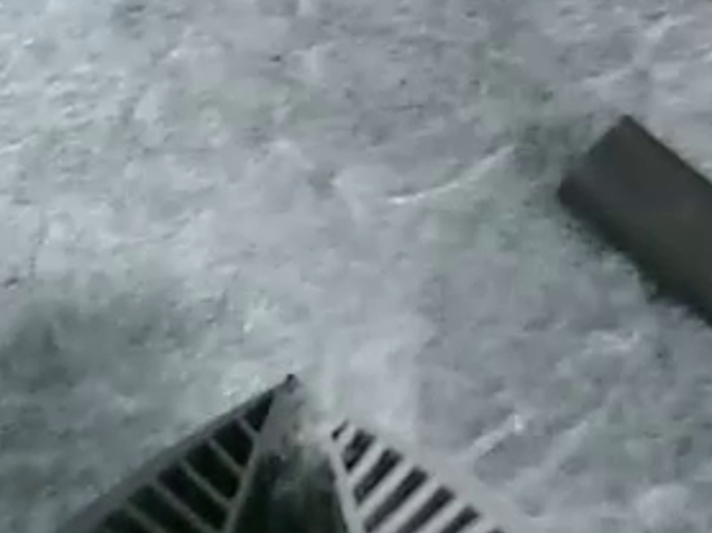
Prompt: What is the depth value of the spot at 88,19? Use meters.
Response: Approximately 0.198 meters

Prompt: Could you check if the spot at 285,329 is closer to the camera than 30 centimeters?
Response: Yes

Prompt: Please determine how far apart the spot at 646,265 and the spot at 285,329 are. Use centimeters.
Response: Approximately 5.8 centimeters

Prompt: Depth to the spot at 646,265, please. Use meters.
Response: Approximately 0.183 meters

